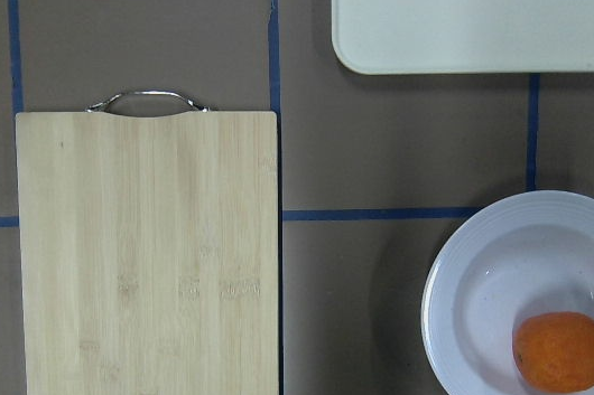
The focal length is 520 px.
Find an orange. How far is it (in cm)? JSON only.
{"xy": [562, 354], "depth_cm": 44.8}
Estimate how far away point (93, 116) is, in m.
0.475
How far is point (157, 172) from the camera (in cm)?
47.9
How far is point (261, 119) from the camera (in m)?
0.478
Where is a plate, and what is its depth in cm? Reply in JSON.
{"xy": [539, 251], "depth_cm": 48.9}
